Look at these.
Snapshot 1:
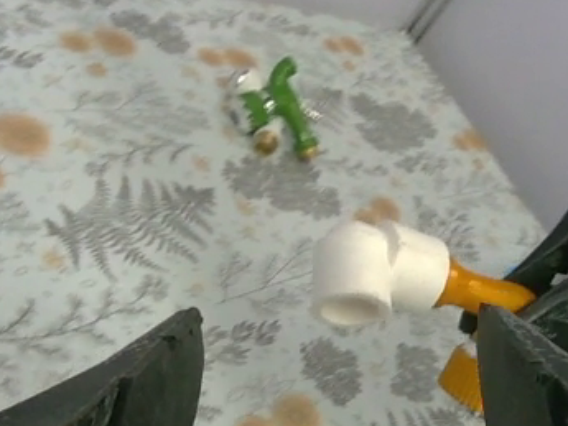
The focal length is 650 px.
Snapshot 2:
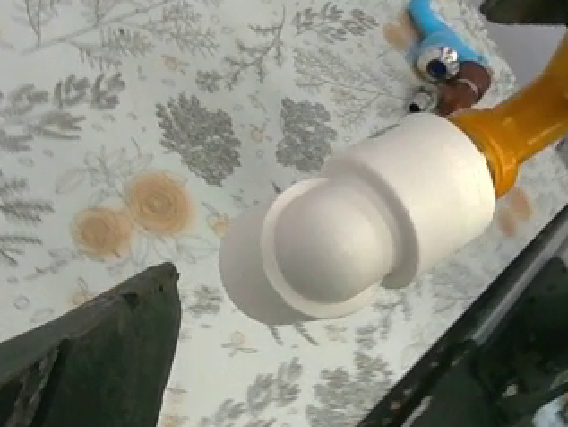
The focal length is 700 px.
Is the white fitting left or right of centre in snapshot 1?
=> right
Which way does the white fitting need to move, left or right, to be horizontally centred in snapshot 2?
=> left
